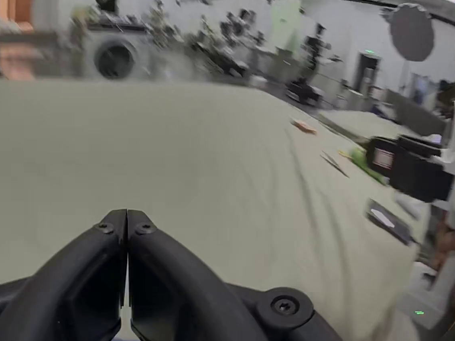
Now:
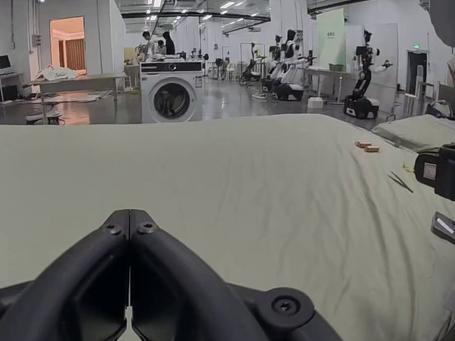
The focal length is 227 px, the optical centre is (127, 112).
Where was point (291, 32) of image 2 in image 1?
[244, 11]
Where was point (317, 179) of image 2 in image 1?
[245, 146]
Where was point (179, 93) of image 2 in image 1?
[123, 55]
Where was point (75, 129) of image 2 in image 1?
[10, 81]
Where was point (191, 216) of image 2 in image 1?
[114, 168]
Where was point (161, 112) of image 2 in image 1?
[103, 73]
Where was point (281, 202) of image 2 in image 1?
[205, 163]
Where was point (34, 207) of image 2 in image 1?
out of view
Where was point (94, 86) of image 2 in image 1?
[38, 42]
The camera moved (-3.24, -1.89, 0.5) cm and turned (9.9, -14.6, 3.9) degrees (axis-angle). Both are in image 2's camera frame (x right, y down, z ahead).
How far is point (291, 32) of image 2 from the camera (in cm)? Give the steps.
Same point in image 1: (244, 11)
Lens distortion: too large to triangulate
Depth ≈ 394.5 cm
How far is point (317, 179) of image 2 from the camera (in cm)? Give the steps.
Same point in image 1: (245, 146)
Lens distortion: too large to triangulate
Depth ≈ 44.5 cm
